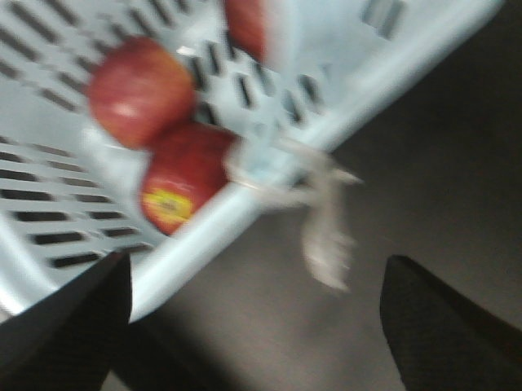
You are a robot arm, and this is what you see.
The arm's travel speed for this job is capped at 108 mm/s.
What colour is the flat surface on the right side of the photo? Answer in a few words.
Dark grey
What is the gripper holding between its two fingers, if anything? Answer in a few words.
Nothing, it is empty
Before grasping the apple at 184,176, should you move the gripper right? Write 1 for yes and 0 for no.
0
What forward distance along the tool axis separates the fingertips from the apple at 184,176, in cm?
The apple at 184,176: 14.1 centimetres.
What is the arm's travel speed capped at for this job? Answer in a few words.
108 mm/s
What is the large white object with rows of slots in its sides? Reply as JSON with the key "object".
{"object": "basket"}
